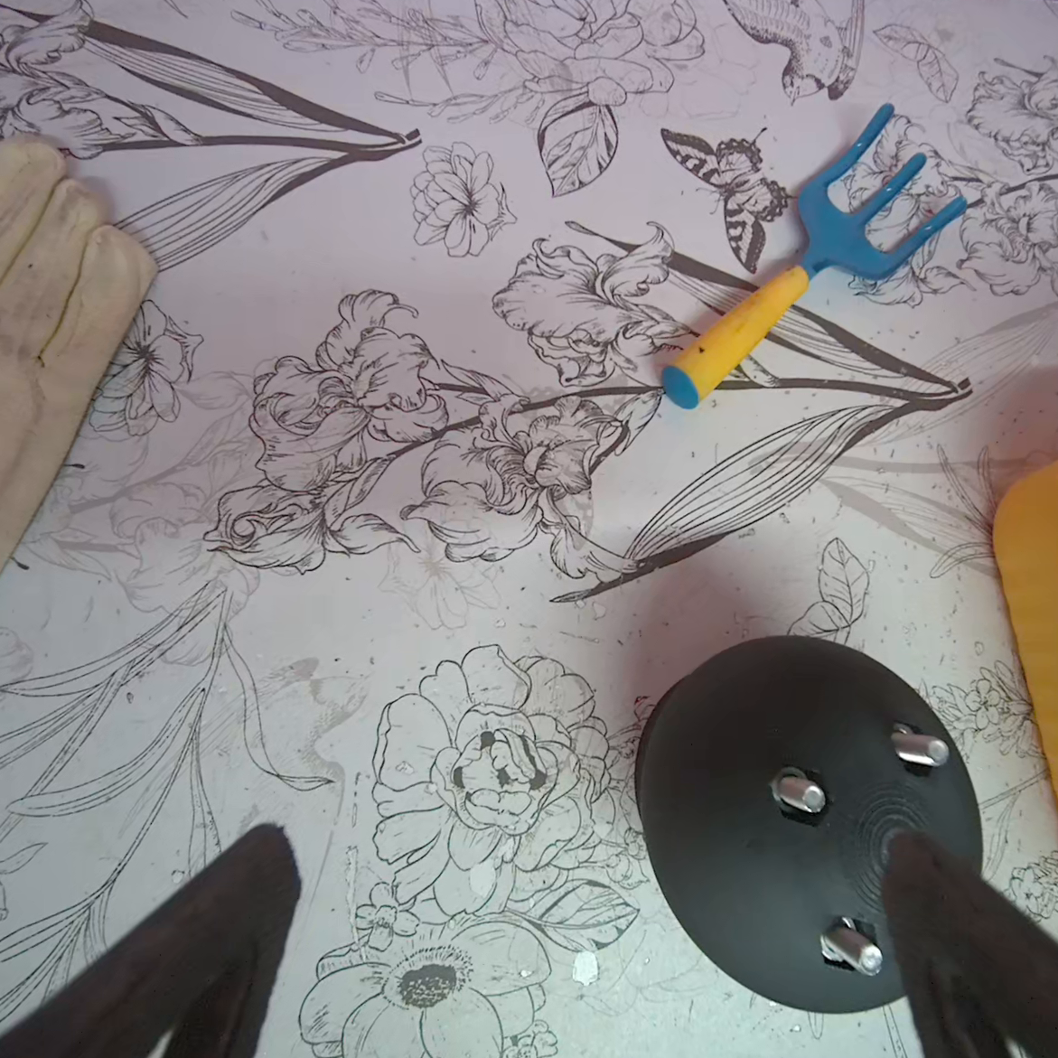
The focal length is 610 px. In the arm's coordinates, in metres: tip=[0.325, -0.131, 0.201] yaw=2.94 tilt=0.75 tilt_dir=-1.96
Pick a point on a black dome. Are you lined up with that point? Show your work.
Black dome: at (742, 881)
Where the gripper would land if lowered vertically: (520, 754)
Offset right in the picture ≈ 0.061 m
Offset up in the picture ≈ -0.026 m
Picture right, in the arm's axes = (cos(yaw), sin(yaw)) = (cos(2.94), sin(2.94)) = (-0.980, 0.200)
Picture up, in the arm's axes = (-sin(yaw), cos(yaw)) = (-0.200, -0.980)
Move = offset right · picture right + offset up · picture up = 0.061 · (-0.980, 0.200) + (-0.026) · (-0.200, -0.980) = (-0.055, 0.038) m
Target = tip + move = (0.325, -0.131) + (-0.055, 0.038) = (0.270, -0.093) m
Distance to move = √((-0.055)² + 0.038²) = 0.067 m
Lined up (within 0.02 m)? 0.067 ≥ 0.02, so no
